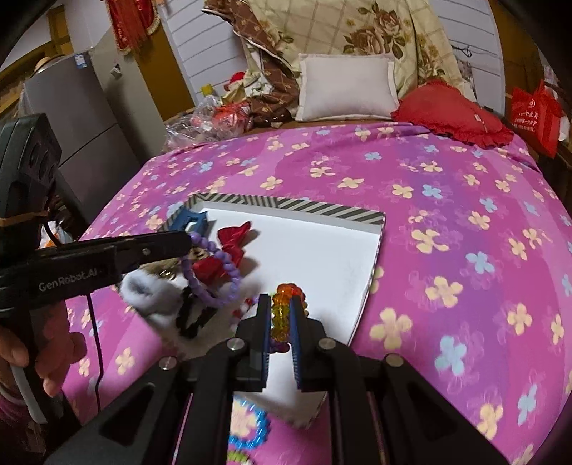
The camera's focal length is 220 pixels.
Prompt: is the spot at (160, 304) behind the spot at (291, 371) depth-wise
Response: Yep.

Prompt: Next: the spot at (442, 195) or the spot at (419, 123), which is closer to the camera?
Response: The spot at (442, 195).

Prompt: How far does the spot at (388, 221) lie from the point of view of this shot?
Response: 0.26 meters.

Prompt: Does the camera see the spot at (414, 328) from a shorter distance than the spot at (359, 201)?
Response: Yep.

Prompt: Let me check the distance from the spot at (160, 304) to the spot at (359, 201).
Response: 0.30 meters.

